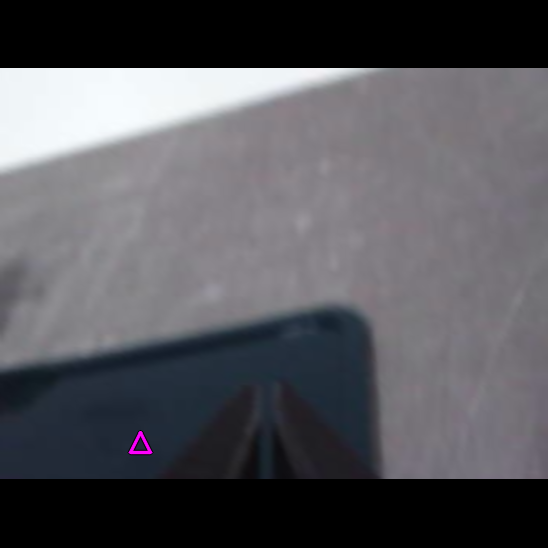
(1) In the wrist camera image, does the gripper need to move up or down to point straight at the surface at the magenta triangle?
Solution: down
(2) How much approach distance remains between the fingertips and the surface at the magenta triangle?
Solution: ~21.0 centimetres
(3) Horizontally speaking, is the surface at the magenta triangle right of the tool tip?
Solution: no
